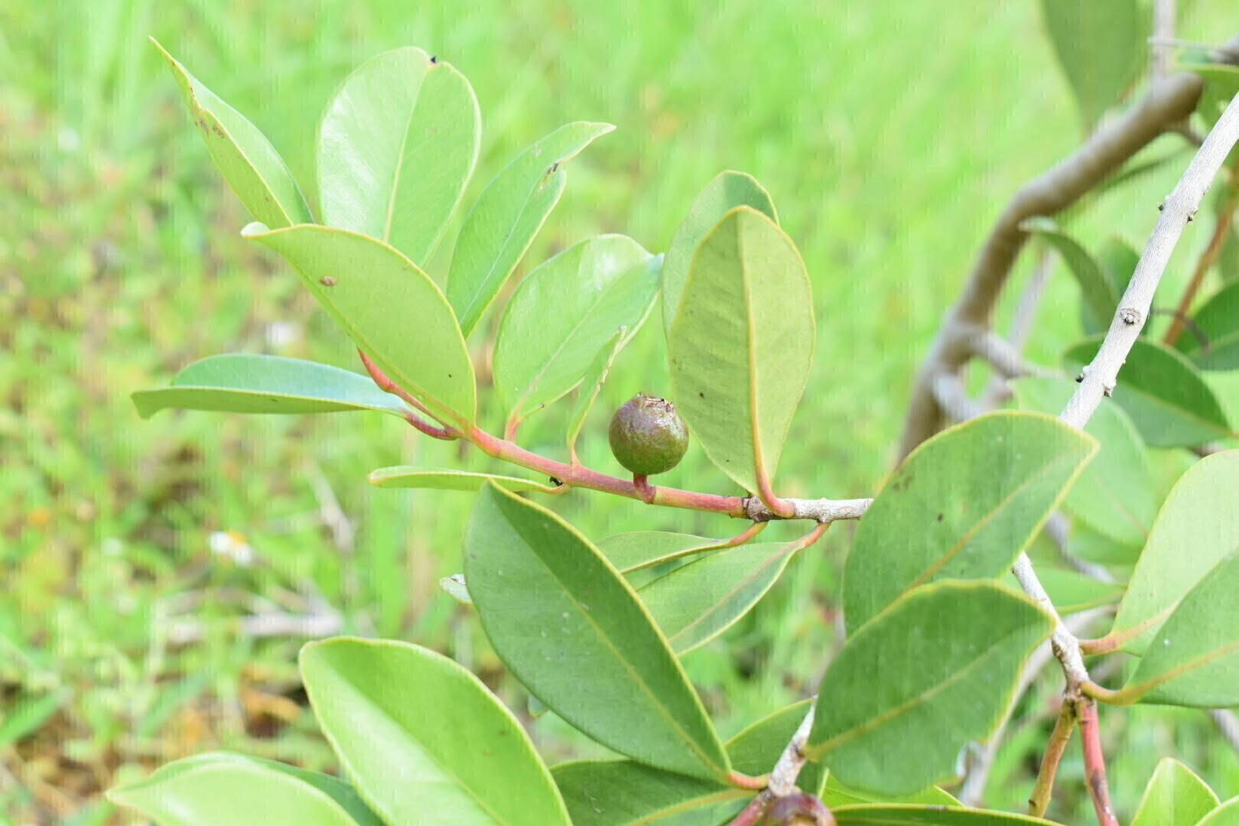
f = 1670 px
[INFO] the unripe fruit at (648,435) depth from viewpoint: 33.0 cm.
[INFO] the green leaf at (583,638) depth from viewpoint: 28.8 cm.
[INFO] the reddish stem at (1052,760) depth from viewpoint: 29.9 cm.
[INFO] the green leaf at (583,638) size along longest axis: 6.1 cm.
